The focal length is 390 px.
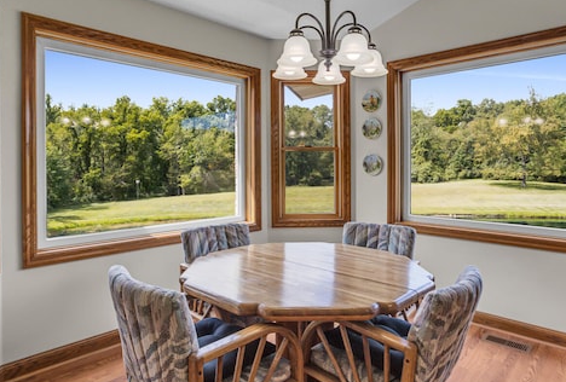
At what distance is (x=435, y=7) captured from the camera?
319 centimetres

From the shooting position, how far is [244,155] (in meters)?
3.70

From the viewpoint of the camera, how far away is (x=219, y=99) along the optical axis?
3556 mm

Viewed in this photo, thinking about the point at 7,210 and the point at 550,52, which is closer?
the point at 7,210

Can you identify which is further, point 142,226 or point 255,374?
point 142,226

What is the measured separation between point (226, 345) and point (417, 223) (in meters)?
2.53

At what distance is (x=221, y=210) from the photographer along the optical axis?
3640 millimetres

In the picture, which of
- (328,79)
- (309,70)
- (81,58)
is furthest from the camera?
(309,70)

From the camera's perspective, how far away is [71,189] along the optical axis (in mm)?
2723

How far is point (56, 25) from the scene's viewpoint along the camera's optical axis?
2419mm

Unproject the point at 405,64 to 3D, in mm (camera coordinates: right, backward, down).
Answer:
(1097, -3404, -1131)

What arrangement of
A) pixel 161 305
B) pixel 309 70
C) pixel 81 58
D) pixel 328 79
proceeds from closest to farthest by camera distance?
pixel 161 305, pixel 328 79, pixel 81 58, pixel 309 70

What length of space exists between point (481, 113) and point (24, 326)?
3.66m

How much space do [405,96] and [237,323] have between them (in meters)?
2.63

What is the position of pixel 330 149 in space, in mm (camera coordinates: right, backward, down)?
(475, -3821, -417)

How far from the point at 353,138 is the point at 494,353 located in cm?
209

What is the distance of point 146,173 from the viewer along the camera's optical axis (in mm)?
3104

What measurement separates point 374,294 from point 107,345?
2.04 metres

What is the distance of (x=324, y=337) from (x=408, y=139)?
246cm

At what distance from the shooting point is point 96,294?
2.72 m

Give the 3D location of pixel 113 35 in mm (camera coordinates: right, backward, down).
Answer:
(-1192, -2682, -1093)

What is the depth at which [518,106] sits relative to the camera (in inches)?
119

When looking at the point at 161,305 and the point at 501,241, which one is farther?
the point at 501,241
